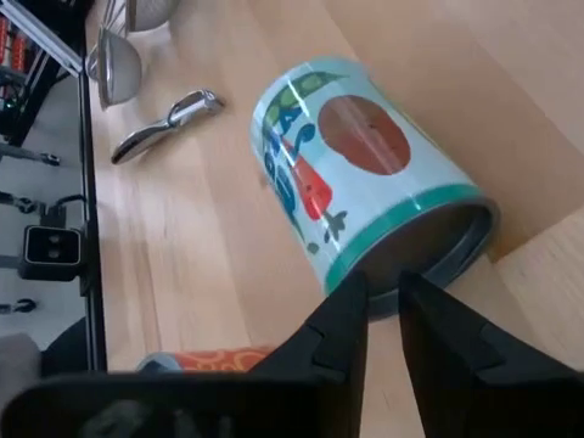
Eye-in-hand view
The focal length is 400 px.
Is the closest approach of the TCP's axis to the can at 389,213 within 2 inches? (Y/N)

Y

